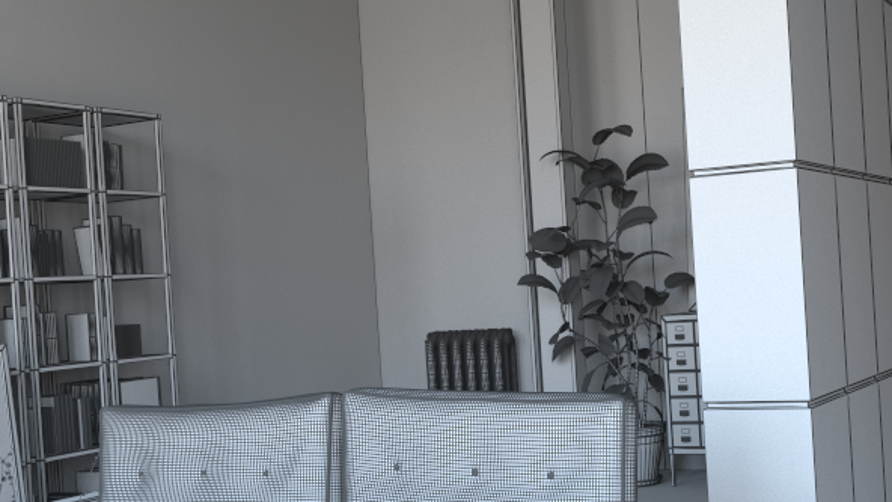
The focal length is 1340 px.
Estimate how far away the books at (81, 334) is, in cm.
678.8
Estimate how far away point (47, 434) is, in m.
6.40
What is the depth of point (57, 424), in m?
6.46
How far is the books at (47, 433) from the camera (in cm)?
642.9
